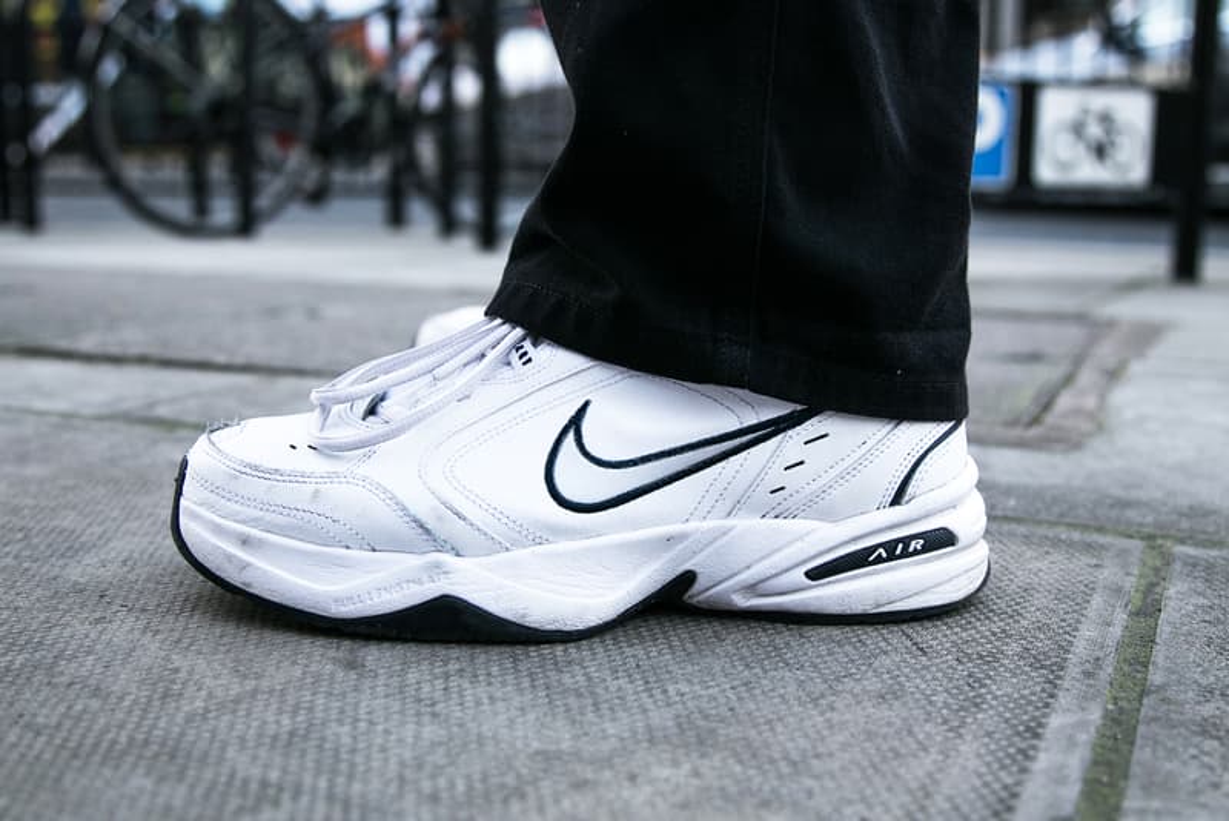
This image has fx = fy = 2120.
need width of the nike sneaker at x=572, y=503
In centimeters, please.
10.4 cm.

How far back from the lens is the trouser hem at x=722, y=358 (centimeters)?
78.0 cm.

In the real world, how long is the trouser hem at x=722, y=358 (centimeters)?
18.1 cm.

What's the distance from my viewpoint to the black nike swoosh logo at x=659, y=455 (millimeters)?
794 mm.

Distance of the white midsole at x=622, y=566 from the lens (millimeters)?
793 mm.

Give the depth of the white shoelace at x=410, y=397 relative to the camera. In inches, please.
31.7 in.

